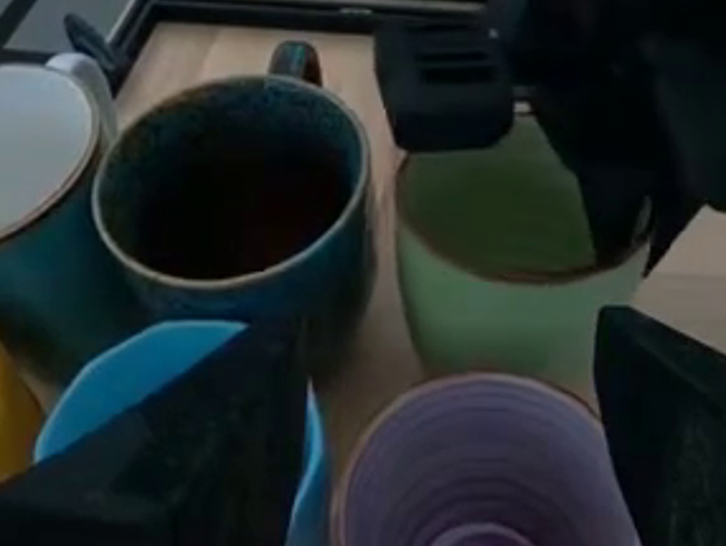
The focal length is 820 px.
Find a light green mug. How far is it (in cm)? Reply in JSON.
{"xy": [506, 288], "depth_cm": 25.3}
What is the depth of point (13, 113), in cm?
31.4
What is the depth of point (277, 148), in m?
0.338
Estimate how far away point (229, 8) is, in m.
0.751
